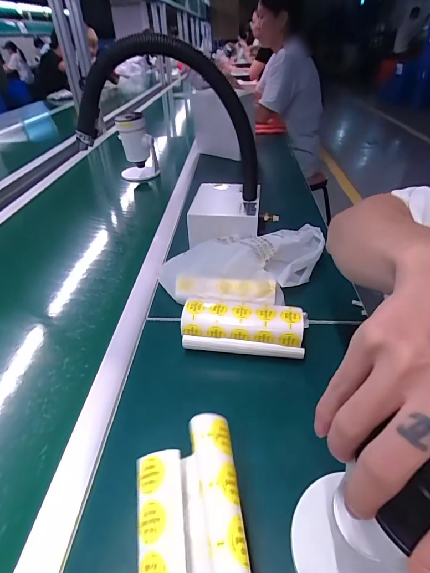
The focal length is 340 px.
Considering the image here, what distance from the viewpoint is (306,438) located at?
15.07 inches

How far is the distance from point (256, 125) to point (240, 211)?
2.759 feet

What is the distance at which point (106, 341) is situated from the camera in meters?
0.519

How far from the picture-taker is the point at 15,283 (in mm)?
1155

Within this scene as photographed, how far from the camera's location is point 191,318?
46.4 cm

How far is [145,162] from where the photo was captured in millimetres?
1069

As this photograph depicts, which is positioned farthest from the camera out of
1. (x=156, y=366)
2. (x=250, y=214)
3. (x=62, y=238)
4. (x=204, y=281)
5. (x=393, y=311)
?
(x=62, y=238)

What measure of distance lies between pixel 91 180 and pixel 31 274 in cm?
51.8

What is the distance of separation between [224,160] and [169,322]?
0.790 m

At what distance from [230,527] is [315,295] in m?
0.406

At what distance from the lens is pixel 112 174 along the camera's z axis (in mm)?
1601

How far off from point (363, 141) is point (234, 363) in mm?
2513

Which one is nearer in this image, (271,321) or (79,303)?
(271,321)

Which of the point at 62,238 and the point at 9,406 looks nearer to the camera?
the point at 9,406

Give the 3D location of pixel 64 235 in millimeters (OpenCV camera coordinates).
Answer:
(-558, -188, 1274)

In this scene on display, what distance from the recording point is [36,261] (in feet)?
3.922

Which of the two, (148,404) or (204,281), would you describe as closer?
(148,404)

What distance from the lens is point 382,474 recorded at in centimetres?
14.5

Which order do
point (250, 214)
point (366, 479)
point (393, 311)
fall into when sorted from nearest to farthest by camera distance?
point (366, 479) < point (393, 311) < point (250, 214)

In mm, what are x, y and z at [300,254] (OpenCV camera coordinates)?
(148, -56, 592)

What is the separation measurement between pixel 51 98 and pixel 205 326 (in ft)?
7.420

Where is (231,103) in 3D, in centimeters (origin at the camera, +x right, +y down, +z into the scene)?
(2.7, -30.2, 56.7)

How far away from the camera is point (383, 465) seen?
0.145m
